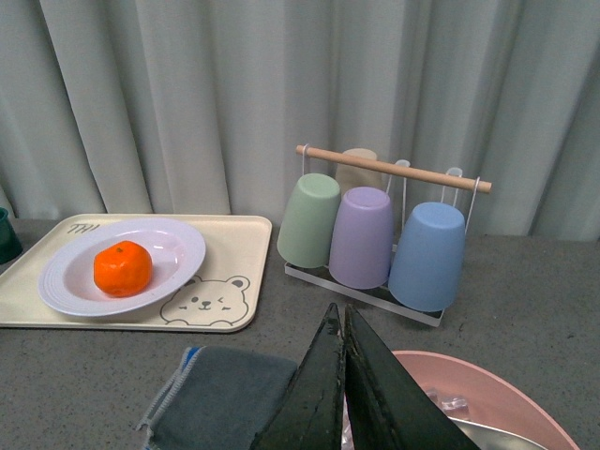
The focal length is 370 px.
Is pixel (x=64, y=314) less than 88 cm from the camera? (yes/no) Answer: Yes.
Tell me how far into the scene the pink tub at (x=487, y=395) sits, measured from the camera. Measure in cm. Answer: 29.2 cm.
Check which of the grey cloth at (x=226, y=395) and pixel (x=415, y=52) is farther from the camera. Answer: Pixel (x=415, y=52).
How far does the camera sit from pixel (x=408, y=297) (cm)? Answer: 41.9 cm.
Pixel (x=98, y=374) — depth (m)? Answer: 0.411 m.
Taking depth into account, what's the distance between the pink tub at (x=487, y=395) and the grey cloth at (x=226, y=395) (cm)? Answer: 23.6 cm.
